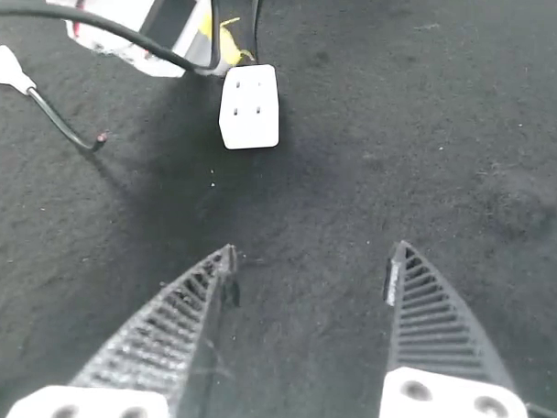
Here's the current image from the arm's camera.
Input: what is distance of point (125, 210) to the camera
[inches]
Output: roughly 8.5 in
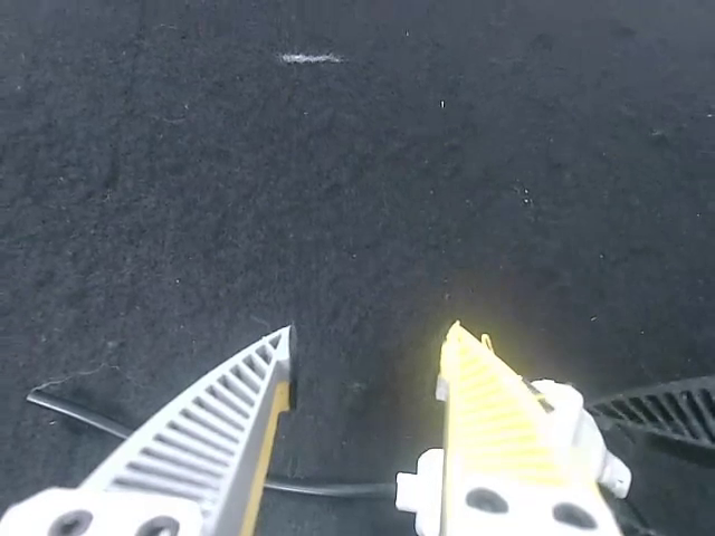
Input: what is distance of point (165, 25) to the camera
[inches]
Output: roughly 11.7 in
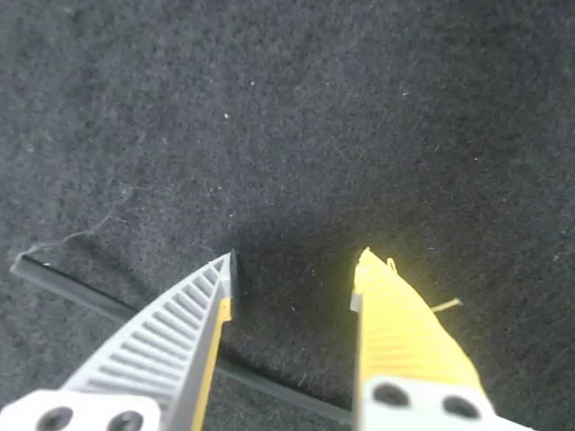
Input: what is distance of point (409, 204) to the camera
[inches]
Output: roughly 5.5 in
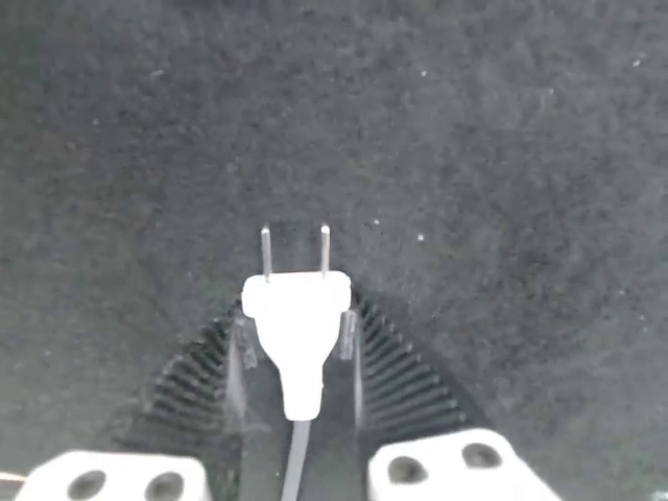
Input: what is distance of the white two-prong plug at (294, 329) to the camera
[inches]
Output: roughly 4.2 in
